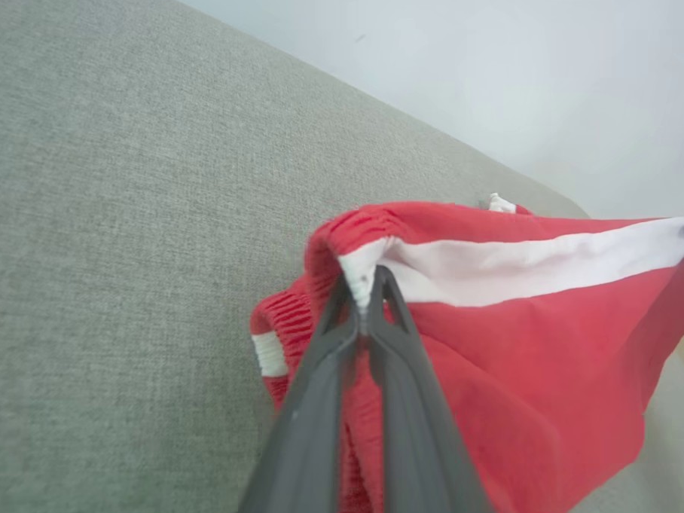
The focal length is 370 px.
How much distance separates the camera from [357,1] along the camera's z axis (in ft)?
1.47

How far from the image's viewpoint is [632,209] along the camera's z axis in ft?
2.82

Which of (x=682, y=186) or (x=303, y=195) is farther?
(x=682, y=186)

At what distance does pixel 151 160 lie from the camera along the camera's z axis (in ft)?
0.56

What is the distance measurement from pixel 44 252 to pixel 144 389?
2.32 inches

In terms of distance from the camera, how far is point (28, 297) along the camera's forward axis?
0.12 metres

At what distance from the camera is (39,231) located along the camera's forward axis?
0.13 m

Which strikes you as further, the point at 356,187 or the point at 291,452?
the point at 356,187

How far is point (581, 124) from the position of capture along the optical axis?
2.107ft

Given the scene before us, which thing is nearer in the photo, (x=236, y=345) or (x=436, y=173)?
(x=236, y=345)

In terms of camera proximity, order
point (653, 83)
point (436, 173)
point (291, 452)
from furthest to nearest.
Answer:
point (653, 83), point (436, 173), point (291, 452)

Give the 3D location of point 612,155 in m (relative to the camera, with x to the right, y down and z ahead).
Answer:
(0.548, -0.206, 0.711)

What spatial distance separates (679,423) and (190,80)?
22.30 inches

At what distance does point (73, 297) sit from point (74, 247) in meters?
0.02

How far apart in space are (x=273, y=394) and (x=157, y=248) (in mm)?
75

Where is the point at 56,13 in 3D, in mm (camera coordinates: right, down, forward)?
(-152, -130, 196)

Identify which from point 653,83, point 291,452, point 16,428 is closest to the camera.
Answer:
point 291,452

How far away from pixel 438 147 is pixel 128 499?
382mm

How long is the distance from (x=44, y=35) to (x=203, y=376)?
7.37 inches

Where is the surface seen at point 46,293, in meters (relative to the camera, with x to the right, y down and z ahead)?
(-0.098, 0.012, 0.123)

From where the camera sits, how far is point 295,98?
0.28 meters

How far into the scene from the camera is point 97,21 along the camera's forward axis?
0.21m

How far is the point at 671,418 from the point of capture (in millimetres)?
364
